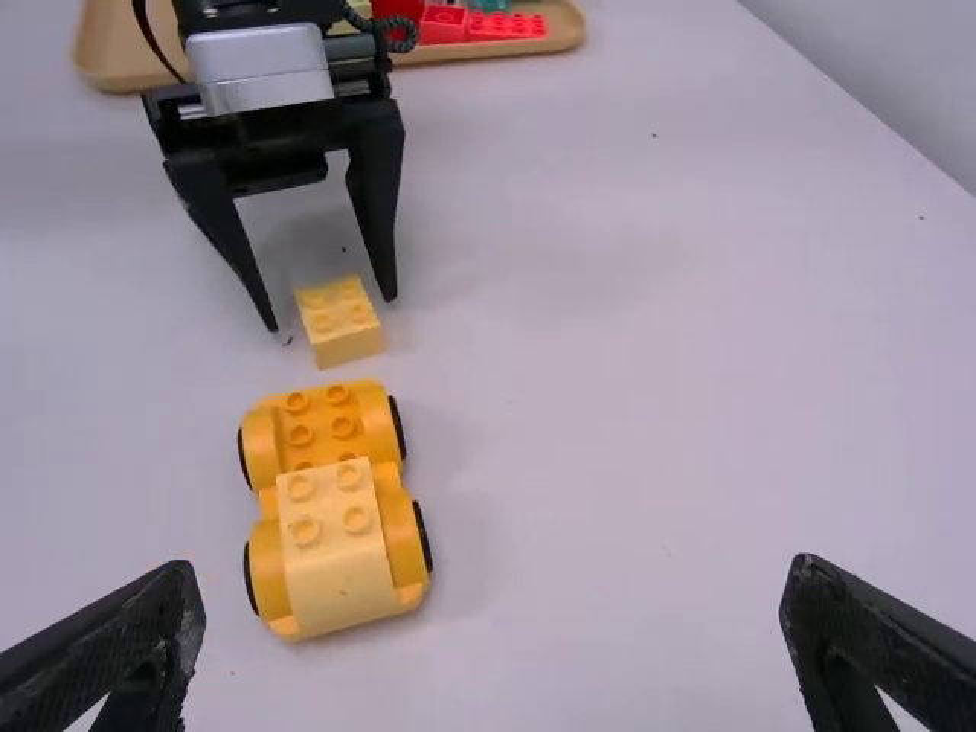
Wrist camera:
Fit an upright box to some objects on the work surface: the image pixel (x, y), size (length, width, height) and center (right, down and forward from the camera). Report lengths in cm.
- yellow toy brick: [340, 545]; [5.7, 5.3, 4.3]; [-5.1, 6.2, 20.6] cm

